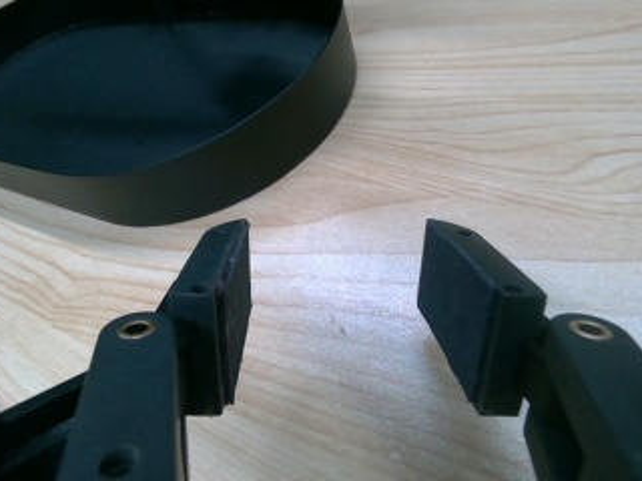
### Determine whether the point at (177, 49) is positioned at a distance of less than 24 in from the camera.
Yes

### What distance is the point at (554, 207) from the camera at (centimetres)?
13.0 cm

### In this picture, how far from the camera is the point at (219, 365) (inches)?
2.9 in

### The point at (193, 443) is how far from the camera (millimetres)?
115 mm

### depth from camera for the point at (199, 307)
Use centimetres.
7.1 cm

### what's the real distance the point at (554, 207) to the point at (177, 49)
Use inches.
8.6 in

